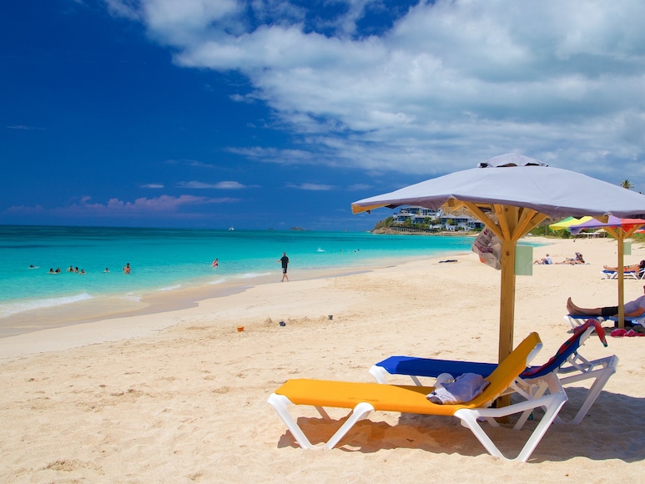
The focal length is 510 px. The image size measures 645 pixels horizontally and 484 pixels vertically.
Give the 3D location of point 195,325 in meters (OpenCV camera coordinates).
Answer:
(-2.61, 1.72, 10.82)

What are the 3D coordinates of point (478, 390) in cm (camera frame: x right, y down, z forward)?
(120, 115, 382)

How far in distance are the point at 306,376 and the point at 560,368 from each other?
286 cm

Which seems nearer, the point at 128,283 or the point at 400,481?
the point at 400,481

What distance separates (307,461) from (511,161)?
9.72ft

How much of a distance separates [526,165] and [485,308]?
7.61 meters

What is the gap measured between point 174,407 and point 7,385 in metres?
2.49

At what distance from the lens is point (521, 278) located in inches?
681

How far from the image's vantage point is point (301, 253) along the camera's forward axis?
160 feet

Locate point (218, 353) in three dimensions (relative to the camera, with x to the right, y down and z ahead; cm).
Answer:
(-150, 162, 757)

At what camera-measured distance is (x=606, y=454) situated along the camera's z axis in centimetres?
349

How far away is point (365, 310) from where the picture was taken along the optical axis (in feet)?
39.8

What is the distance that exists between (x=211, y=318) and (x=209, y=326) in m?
1.33

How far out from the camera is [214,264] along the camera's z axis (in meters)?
29.3

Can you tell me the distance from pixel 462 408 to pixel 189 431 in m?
2.31

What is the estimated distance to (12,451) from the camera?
4.16 m

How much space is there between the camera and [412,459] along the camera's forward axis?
3592 mm

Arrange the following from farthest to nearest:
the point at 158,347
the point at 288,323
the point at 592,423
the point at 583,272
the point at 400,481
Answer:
the point at 583,272 → the point at 288,323 → the point at 158,347 → the point at 592,423 → the point at 400,481

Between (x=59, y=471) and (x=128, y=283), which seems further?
(x=128, y=283)

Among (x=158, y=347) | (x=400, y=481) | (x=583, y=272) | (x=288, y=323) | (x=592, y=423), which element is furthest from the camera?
(x=583, y=272)

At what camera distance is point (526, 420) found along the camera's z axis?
4283 mm

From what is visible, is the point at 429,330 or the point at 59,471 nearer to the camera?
the point at 59,471

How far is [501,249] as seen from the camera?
4.35m
